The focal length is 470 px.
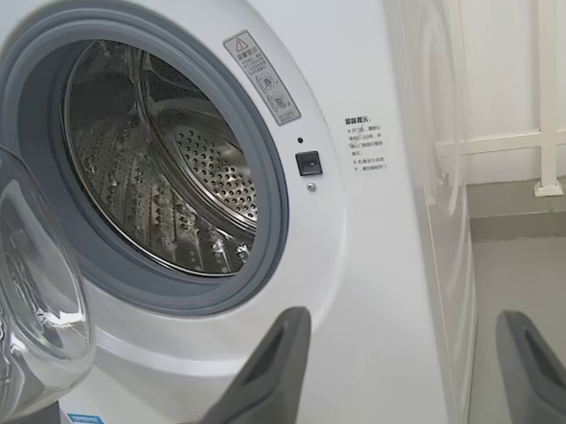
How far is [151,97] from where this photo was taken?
77.4 cm

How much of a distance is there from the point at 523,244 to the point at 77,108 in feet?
3.121

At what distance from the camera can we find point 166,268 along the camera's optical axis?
621 mm

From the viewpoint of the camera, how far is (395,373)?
0.476 m

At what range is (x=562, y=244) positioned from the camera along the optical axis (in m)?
1.012

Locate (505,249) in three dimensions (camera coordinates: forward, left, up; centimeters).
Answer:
(106.2, -53.2, -9.0)

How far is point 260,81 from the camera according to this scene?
1.380 ft

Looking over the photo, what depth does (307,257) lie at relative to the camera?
18.92 inches

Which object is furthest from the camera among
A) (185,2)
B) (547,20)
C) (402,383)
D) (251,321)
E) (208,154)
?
(547,20)

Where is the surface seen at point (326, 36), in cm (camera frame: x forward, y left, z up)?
(36.6, -3.3, 13.1)

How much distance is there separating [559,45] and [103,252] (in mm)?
1031

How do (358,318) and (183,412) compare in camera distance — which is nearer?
(358,318)

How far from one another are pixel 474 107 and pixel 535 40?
0.203 m

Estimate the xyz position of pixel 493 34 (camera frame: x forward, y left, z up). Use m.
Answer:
(1.049, -0.484, 0.416)

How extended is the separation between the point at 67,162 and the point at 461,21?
33.92 inches

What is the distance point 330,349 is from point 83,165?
38.3cm

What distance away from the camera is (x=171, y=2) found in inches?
16.61

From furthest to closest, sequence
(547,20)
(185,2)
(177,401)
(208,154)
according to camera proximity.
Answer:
(547,20)
(208,154)
(177,401)
(185,2)

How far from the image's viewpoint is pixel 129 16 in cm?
44.1

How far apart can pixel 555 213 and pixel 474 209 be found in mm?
194

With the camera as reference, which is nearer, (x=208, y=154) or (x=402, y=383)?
(x=402, y=383)

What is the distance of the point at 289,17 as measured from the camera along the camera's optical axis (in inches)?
14.59

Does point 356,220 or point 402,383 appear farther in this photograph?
point 402,383
